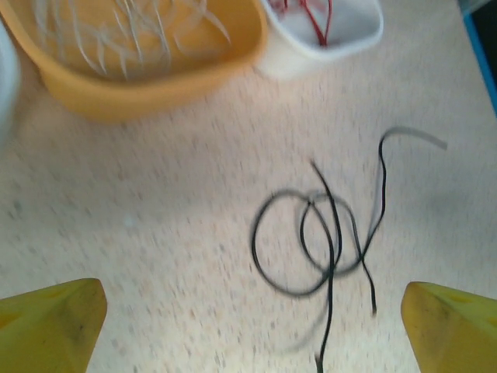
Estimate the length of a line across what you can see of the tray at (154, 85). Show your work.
Physical size ≈ 12.9 cm
Opposite edges: (32, 61), (253, 61)
Size in the image = 253 - 32 = 221 px
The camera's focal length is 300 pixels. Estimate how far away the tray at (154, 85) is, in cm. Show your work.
Distance from the camera = focal length · physical size / size in the image = 300 · 12.9 / 221 = 17.5 cm
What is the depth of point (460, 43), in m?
0.560
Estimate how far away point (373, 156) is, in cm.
35.3
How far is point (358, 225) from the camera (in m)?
0.312
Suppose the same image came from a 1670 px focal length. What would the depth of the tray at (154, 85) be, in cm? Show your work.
Distance from the camera = focal length · physical size / size in the image = 1670 · 12.9 / 221 = 97.5 cm
